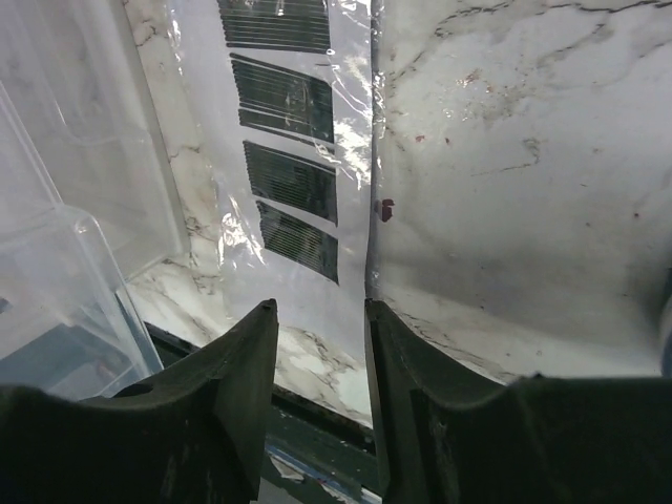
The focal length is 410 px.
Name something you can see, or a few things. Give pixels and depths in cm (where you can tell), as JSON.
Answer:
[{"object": "marble tabletop", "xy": [525, 158], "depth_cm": 11.2}, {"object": "clear palette", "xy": [116, 137]}]

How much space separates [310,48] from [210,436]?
115 mm

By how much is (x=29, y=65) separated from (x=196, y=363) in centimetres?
23.7

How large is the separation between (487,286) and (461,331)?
2.5cm

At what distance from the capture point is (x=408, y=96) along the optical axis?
0.397 feet

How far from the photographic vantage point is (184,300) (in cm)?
28.1

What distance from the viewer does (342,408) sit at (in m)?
0.236

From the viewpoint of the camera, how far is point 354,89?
0.424 feet

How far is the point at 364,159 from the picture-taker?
141mm

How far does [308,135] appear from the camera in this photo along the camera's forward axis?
5.88 inches

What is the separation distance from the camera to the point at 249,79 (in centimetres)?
15.1

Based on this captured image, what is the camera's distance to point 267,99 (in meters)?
0.151

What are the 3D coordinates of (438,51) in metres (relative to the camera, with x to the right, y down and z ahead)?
(0.027, -0.055, 0.110)

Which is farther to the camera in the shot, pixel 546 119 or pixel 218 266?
pixel 218 266

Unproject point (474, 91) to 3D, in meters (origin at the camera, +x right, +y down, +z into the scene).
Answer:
(0.036, -0.044, 0.110)

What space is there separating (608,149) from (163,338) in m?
0.339

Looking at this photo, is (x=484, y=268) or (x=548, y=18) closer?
(x=548, y=18)

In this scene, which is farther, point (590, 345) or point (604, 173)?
point (590, 345)
